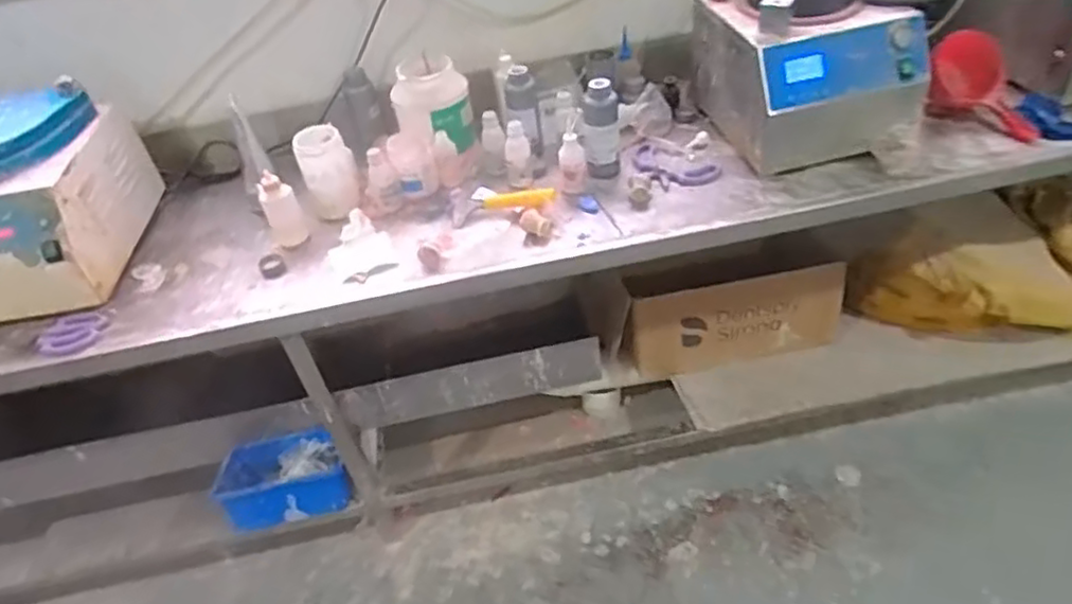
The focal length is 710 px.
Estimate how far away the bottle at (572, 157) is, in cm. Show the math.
Edges: (571, 109), (579, 194)
Real size ~ 15.9 cm
Size in pixels = sqrt((579 - 571)**2 + (194 - 109)**2) = 85 px
Depth = focal length * real size / size in pixels = 710 * 15.9 / 85 = 132.8 cm
